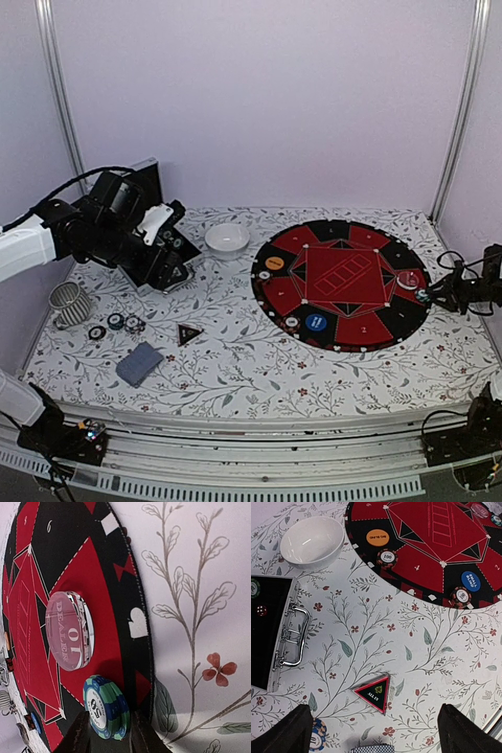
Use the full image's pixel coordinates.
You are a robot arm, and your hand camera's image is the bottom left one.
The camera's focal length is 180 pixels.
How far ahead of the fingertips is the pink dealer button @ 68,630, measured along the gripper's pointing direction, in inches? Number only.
1.9
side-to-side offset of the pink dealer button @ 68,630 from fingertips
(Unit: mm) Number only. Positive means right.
-29
